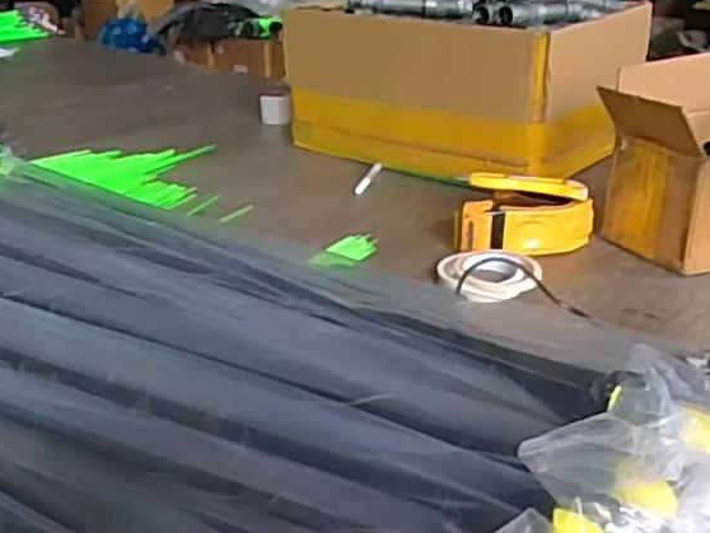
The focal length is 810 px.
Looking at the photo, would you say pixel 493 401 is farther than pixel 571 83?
No

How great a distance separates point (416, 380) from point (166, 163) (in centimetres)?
86.9

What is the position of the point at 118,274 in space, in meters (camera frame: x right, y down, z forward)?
(-0.194, 0.006, 0.672)

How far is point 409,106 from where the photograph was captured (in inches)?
46.64

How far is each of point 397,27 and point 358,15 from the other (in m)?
0.071

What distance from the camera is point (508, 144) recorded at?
1.085 meters

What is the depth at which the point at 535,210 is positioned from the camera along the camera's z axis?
36.18 inches

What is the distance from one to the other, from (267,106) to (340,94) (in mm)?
251

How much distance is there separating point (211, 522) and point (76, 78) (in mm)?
1616

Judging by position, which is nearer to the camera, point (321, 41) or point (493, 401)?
point (493, 401)

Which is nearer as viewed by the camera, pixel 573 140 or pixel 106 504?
pixel 106 504

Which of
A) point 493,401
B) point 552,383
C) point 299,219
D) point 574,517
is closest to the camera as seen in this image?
point 574,517

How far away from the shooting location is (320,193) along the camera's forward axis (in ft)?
3.763

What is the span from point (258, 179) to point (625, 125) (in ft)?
1.785

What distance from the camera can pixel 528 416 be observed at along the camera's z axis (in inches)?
17.72

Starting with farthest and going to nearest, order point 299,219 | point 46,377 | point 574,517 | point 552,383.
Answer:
point 299,219, point 46,377, point 552,383, point 574,517

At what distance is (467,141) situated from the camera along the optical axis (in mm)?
1135

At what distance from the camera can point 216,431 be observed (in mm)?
489

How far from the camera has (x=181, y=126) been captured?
4.766ft

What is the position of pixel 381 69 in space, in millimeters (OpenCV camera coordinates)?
(39, -290, 1195)

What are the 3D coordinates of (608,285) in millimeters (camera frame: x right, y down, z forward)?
(271, 20, 854)

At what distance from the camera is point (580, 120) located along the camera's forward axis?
1190mm

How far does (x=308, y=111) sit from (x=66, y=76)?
2.746ft
